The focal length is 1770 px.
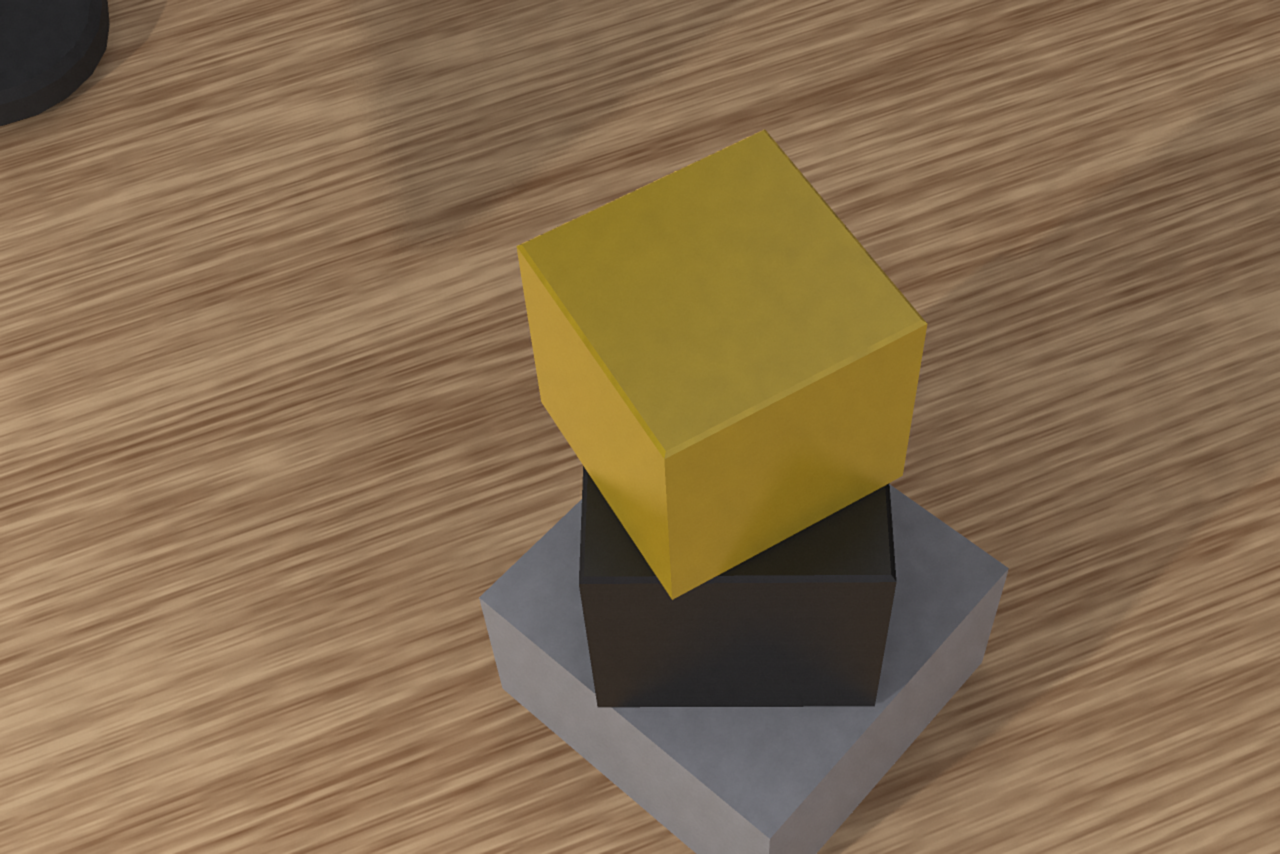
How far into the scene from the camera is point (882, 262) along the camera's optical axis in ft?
1.200

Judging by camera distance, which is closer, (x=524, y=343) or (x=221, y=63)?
(x=524, y=343)

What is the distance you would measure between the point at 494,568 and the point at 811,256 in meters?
0.129

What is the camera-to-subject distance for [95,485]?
34.4 cm

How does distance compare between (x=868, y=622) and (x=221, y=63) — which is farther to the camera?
(x=221, y=63)

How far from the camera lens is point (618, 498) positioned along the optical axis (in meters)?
0.238

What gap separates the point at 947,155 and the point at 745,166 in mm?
162

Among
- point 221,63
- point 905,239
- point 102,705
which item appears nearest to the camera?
point 102,705

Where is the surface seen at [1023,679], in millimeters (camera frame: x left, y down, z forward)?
(-68, 45, 315)

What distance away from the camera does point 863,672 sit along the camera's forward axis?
26.3 cm

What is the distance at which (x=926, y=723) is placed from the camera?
309 mm

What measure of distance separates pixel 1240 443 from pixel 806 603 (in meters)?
0.133

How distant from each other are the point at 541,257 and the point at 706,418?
32 millimetres

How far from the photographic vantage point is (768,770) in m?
0.270

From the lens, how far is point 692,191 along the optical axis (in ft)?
0.747

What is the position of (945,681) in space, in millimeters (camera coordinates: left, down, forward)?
(-52, 43, 300)

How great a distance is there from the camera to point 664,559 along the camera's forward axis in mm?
230

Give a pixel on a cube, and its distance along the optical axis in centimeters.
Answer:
(722, 358), 21.3 centimeters
